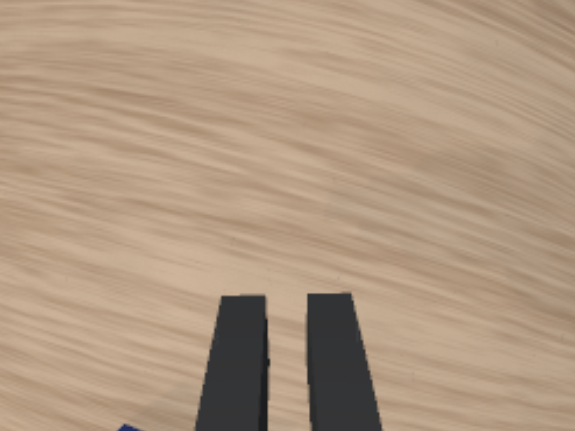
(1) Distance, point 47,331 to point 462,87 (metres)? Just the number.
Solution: 0.218
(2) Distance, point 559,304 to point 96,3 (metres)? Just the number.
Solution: 0.261
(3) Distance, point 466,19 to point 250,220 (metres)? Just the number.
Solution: 0.138
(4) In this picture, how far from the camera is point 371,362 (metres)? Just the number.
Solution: 0.176
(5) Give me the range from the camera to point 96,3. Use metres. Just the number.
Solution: 0.187
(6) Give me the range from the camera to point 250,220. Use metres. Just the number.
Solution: 0.180
